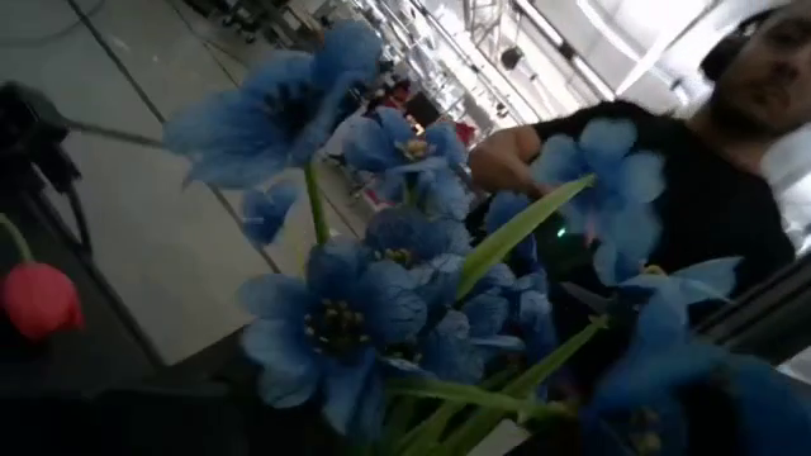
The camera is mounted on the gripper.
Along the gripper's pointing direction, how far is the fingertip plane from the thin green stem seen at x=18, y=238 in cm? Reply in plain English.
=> Only counting the approach direction, the thin green stem seen at x=18, y=238 is forward of the fingertip plane by 16.5 centimeters.
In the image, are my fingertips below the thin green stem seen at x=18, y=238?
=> Yes.
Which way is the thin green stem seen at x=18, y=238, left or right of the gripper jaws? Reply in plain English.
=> For alignment with the thin green stem seen at x=18, y=238, the direction of travel is left.
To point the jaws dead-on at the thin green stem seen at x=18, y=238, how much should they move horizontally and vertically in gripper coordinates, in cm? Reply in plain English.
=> Aligning the claw with the thin green stem seen at x=18, y=238 in gripper coordinates takes 28.1 centimeters to the left and 4.5 centimeters down.
